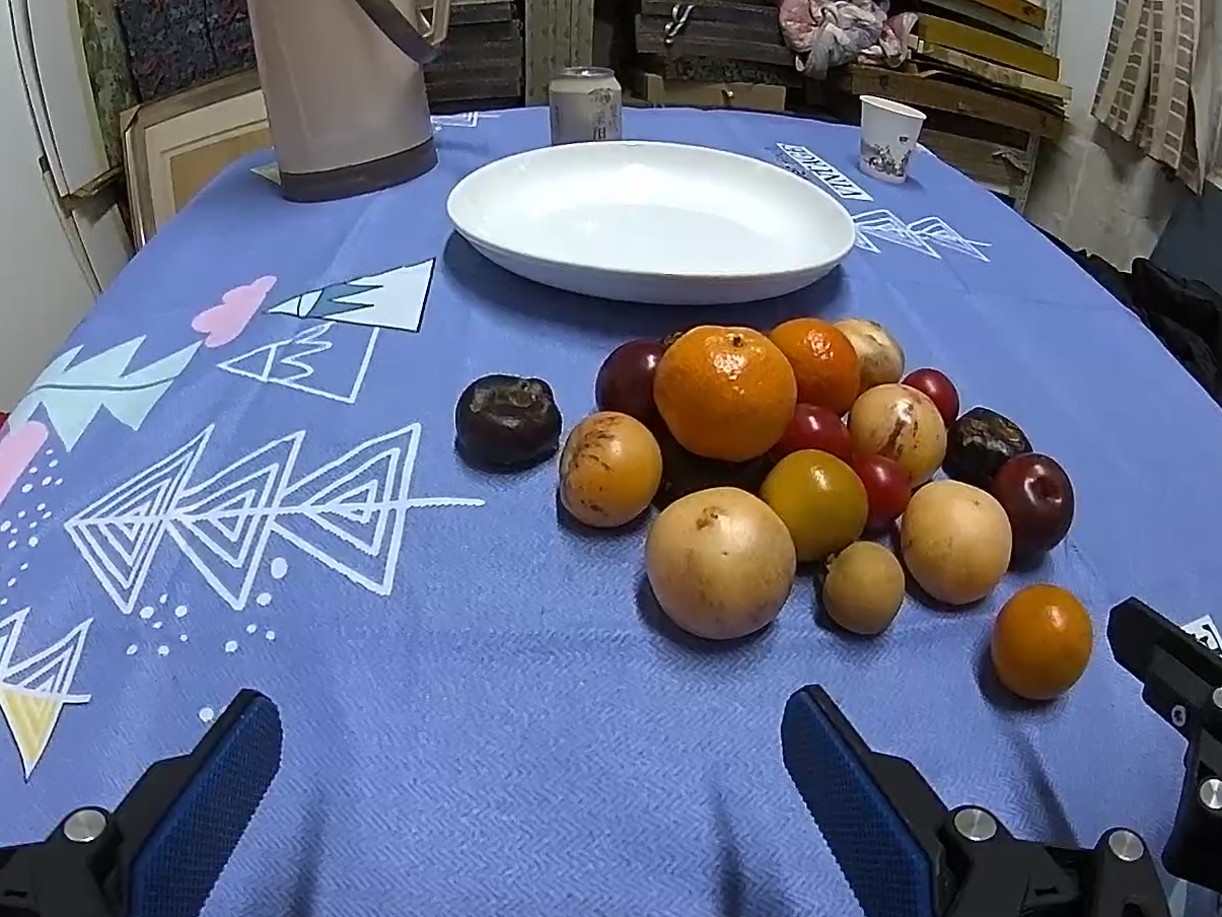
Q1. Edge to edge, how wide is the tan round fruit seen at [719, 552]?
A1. 43 millimetres

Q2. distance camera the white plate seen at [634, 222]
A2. 383 millimetres

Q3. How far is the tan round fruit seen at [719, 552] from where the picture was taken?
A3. 165 millimetres

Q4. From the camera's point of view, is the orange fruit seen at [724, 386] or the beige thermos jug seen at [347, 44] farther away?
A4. The beige thermos jug

